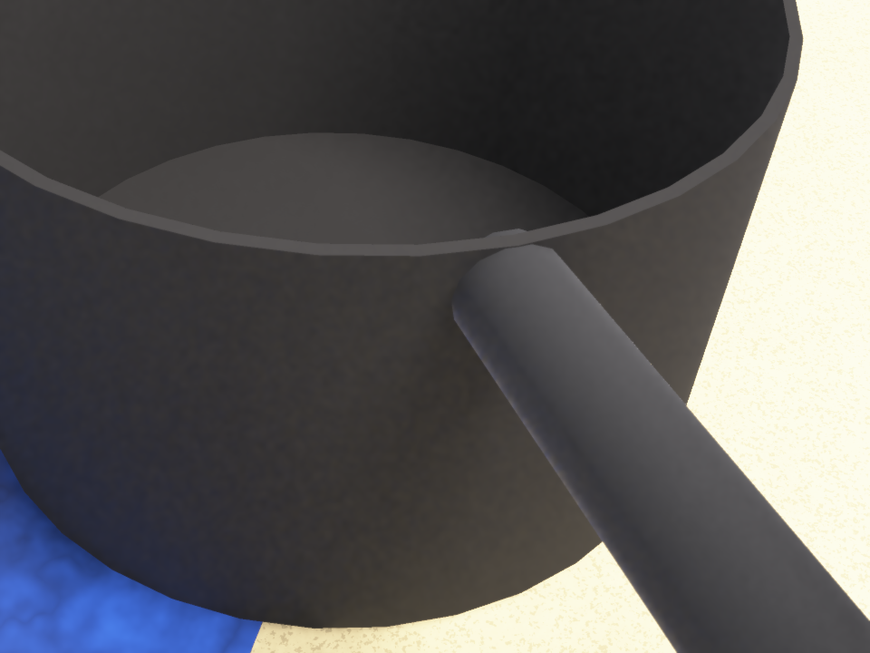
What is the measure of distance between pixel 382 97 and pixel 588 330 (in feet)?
0.78

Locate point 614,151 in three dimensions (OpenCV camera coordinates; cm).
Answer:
(5.4, -5.2, 39.0)

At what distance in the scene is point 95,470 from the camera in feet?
0.92

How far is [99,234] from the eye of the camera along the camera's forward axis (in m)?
0.23

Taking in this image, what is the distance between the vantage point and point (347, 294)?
22.4 centimetres

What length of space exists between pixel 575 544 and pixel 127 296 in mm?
131

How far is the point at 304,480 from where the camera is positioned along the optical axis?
260 mm

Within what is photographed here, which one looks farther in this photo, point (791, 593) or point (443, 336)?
point (443, 336)

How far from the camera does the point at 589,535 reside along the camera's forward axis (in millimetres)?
312

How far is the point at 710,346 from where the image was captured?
0.38m

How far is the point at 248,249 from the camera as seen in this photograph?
8.60 inches

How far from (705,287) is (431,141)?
175mm

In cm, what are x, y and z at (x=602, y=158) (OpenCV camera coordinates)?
(5.1, -5.1, 39.6)

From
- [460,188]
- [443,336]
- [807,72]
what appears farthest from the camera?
[807,72]

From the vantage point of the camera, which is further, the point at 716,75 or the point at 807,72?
the point at 807,72

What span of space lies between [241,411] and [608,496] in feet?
0.30

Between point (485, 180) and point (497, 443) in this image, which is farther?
point (485, 180)

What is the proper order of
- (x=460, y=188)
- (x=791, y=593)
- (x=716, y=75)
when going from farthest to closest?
(x=460, y=188), (x=716, y=75), (x=791, y=593)

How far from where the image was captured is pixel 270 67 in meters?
0.41

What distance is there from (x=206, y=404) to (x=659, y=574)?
4.34 inches

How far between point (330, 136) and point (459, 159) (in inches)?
1.72

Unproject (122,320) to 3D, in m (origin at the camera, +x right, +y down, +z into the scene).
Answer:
(-0.058, -0.001, 0.239)

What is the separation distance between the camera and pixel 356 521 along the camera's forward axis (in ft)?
0.89
